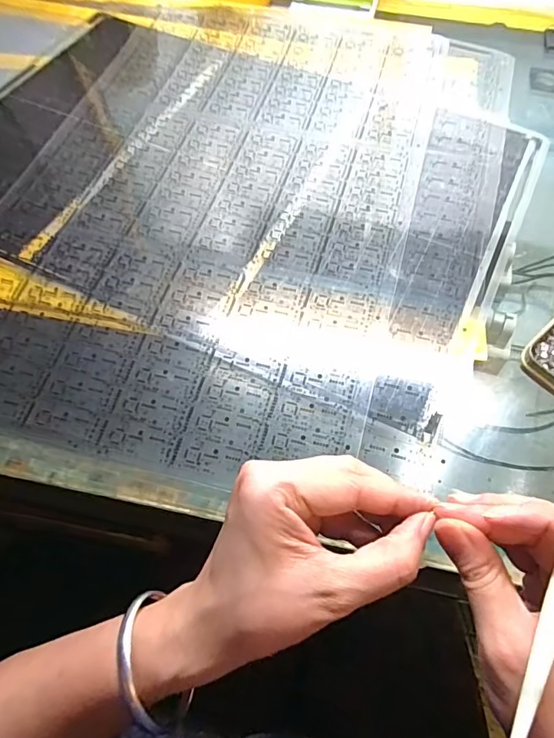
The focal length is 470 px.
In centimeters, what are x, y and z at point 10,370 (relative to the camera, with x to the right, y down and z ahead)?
(-18.2, 0.1, 34.9)

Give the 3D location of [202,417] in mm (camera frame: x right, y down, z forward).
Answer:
(-48, 32, 320)

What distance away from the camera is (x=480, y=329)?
1.075 ft

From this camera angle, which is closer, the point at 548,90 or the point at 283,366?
the point at 283,366

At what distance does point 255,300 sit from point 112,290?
0.11 m

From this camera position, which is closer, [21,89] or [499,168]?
[499,168]

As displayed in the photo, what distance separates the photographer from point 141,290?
0.37 metres

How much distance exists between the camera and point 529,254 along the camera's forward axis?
584 mm

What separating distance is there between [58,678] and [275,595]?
121mm

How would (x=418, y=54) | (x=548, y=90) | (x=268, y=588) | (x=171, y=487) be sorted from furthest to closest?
(x=548, y=90), (x=418, y=54), (x=171, y=487), (x=268, y=588)

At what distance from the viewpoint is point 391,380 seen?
0.32 m

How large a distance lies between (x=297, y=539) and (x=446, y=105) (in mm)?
450

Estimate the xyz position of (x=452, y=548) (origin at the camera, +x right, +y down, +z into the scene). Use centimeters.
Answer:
(7.9, 8.0, 20.2)

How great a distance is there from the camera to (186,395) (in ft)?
1.08

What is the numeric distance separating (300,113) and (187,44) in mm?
172

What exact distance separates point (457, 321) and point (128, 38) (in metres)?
0.49

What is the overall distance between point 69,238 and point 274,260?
6.58 inches

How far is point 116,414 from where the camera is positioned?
12.95 inches

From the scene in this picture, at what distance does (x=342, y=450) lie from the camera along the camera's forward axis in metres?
0.30

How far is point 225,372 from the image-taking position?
331 millimetres

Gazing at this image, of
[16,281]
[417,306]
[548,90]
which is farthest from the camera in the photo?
[548,90]

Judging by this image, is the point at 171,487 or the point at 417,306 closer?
the point at 171,487

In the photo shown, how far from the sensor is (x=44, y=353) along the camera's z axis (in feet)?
1.16
